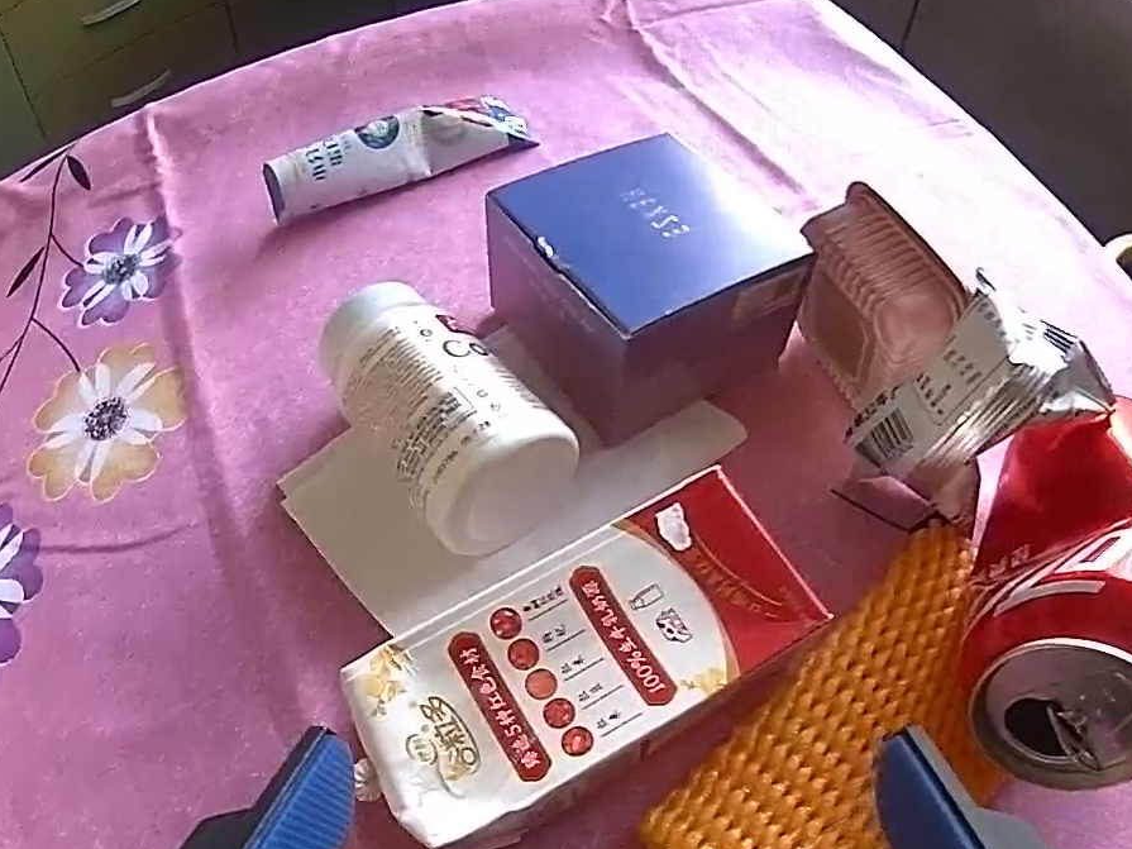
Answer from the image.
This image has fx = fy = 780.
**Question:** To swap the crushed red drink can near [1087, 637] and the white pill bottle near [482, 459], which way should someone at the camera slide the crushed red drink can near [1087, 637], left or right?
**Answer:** left

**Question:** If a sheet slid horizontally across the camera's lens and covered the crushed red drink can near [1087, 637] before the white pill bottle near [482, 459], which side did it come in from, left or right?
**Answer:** right

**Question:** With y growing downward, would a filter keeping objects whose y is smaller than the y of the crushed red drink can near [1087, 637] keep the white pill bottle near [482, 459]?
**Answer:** yes

